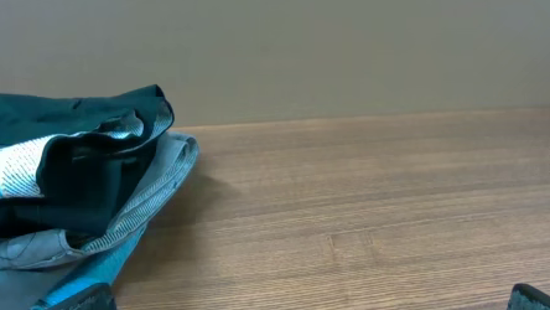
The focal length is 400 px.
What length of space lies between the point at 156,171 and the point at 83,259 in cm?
10.8

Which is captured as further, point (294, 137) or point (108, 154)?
point (294, 137)

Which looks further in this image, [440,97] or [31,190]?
[440,97]

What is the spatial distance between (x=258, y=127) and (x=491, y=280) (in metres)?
0.386

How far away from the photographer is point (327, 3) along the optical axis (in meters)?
0.545

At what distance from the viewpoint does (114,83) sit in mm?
587

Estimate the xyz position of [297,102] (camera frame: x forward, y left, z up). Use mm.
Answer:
(616, -36, 80)

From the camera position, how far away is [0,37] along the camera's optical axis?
0.550 metres

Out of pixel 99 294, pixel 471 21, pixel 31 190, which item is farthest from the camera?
pixel 471 21

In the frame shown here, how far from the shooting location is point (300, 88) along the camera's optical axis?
60.5 cm

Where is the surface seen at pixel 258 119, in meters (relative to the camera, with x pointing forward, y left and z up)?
(0.626, 0.024, 0.054)

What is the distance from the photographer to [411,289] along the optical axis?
31.7cm

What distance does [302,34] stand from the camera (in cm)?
56.5

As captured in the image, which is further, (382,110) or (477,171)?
(382,110)

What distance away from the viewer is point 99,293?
0.092m

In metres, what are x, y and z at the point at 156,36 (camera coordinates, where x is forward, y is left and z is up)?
(0.557, 0.157, 0.158)

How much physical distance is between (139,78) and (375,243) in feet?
1.325

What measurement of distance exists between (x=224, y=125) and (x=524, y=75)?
0.484 metres

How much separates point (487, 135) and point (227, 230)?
0.396m

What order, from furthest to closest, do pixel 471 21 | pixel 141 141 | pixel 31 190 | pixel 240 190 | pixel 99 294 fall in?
pixel 471 21
pixel 240 190
pixel 141 141
pixel 31 190
pixel 99 294

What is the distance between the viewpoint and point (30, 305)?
0.276 meters

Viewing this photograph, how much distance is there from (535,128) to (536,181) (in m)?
0.164

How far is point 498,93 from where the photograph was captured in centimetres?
62.6
